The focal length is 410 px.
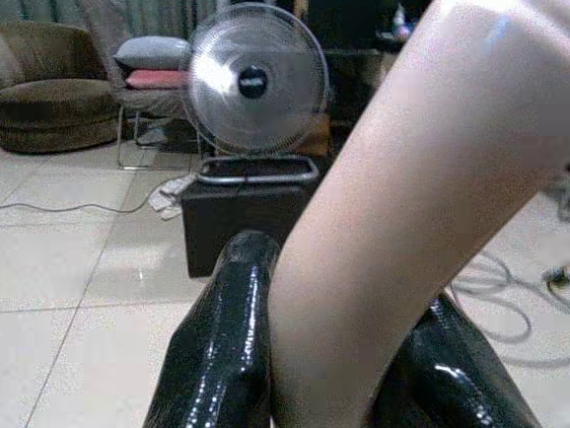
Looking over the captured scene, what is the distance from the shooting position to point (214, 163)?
4.276 feet

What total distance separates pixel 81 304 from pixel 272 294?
1.24 metres

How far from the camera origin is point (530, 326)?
115.0 centimetres

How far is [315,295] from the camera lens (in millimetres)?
59

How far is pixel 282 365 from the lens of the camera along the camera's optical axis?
0.209 ft

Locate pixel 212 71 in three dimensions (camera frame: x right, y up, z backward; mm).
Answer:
(-200, 393, -1126)

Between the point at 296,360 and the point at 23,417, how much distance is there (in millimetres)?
1070

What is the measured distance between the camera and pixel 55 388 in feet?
3.03

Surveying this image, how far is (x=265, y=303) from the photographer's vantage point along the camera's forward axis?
6.5 centimetres

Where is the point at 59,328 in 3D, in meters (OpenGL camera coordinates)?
(-0.593, -0.300, -1.064)

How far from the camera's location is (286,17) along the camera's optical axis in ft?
3.65

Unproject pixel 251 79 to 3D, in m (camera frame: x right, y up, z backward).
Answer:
(-0.095, 0.374, -1.140)

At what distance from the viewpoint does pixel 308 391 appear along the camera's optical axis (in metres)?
0.06

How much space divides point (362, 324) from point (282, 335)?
13 millimetres

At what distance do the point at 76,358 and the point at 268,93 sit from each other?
0.85m

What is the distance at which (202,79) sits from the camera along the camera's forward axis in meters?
1.13
